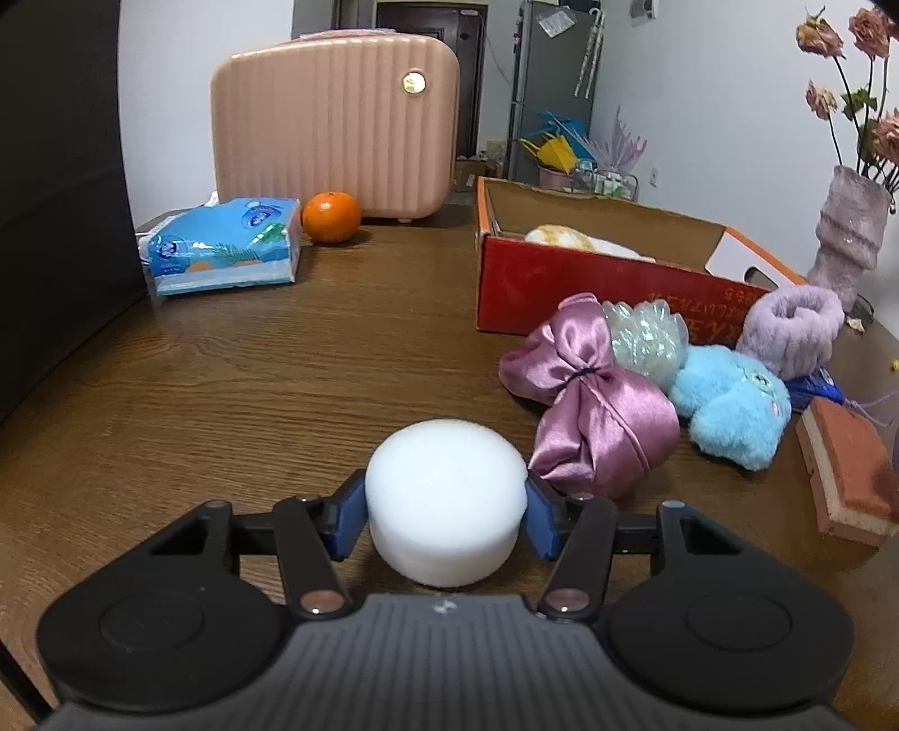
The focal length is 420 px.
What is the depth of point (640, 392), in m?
0.17
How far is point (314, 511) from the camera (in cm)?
10.5
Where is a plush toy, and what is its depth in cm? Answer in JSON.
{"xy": [735, 404], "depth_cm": 19.2}
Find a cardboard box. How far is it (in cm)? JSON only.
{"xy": [522, 280], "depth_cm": 26.2}
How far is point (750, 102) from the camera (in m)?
0.83
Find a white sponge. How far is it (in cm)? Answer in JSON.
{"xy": [444, 483], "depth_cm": 12.6}
